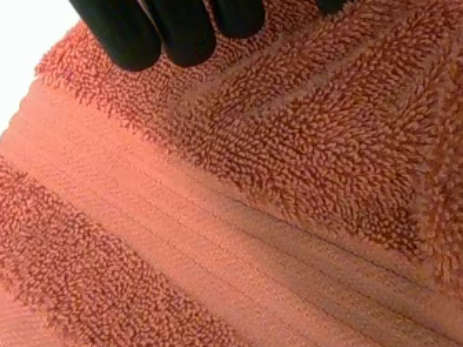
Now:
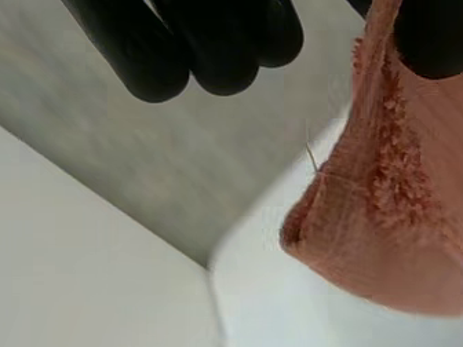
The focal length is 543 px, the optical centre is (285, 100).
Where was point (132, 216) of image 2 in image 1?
out of view
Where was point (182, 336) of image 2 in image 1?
out of view
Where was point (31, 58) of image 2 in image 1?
out of view
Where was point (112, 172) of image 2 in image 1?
out of view
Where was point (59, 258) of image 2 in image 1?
out of view
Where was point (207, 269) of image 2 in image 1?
out of view
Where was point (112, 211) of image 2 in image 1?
out of view
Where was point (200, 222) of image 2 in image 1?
out of view
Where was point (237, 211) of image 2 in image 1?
out of view
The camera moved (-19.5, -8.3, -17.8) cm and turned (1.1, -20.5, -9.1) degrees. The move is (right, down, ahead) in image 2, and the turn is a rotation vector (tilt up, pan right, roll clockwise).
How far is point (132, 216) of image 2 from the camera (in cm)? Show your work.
Same point in image 1: out of view, so can't triangulate
Depth by eye ≈ 72.7 cm
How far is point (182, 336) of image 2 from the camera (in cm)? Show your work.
Same point in image 1: out of view, so can't triangulate
Depth by eye ≈ 56.3 cm
